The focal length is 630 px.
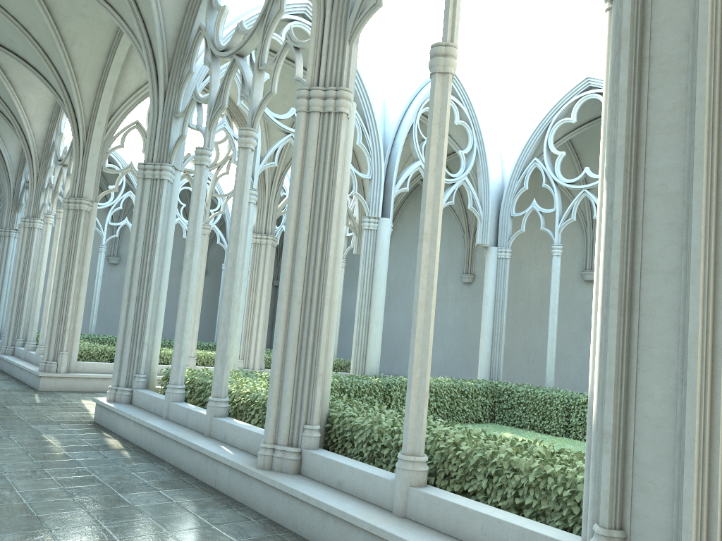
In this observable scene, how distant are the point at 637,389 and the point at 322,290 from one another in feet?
10.8

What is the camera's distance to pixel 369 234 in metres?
12.6

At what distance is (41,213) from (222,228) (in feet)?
41.6

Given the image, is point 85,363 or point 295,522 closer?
point 295,522

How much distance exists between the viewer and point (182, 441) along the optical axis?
6984mm

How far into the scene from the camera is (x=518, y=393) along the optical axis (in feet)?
42.2

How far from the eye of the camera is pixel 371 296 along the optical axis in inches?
492

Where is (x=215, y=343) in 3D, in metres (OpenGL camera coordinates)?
(-5.47, -2.74, -23.48)

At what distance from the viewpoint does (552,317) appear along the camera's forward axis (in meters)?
13.7

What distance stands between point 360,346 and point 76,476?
6.71 m

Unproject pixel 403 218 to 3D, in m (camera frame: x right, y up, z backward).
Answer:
(1.67, 2.02, -24.41)

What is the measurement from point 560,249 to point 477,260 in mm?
7331

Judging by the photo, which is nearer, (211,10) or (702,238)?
(702,238)

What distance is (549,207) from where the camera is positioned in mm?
19193

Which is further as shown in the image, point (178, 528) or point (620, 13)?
point (178, 528)

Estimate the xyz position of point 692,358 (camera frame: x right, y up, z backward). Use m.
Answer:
(1.57, -0.42, -2.96)

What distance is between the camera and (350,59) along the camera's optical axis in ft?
20.6

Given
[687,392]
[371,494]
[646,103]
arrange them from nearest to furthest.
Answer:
[687,392] → [646,103] → [371,494]

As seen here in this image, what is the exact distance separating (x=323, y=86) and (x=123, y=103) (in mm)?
9043

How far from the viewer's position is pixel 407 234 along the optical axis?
24.1 m

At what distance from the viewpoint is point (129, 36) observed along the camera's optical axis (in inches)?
406

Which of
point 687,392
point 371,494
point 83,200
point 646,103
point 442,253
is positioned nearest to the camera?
point 687,392

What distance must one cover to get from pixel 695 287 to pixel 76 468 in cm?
627
